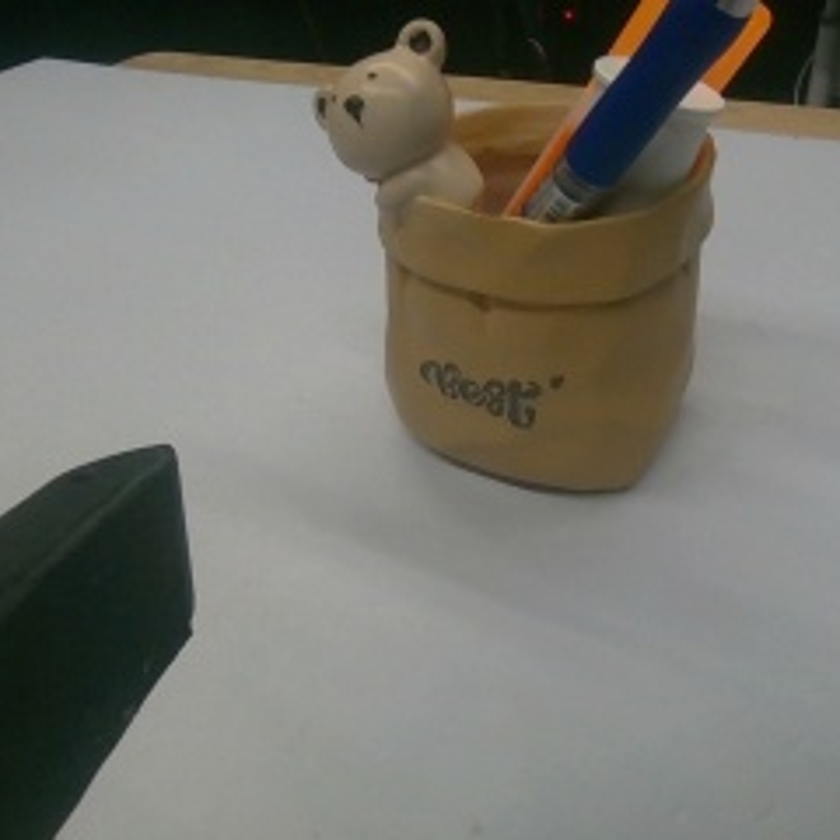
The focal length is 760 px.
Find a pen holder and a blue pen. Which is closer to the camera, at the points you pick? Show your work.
Pen holder: pixel (540, 309), depth ≈ 16.1 cm
Blue pen: pixel (603, 145), depth ≈ 13.6 cm
Depths: 13.6 < 16.1
Closer to the camera: blue pen
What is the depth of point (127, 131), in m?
0.463
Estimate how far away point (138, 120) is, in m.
0.477
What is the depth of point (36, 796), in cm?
6.2
